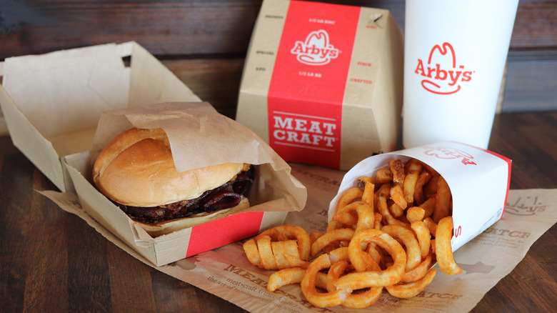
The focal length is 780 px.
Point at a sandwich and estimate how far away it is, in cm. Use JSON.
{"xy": [164, 185], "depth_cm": 52.2}
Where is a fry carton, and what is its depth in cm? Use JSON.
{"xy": [461, 179], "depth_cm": 51.0}
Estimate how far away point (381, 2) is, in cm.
71.0
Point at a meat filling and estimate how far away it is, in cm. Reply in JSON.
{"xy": [196, 204], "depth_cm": 54.2}
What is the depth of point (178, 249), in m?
0.51
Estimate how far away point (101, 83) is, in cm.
69.9
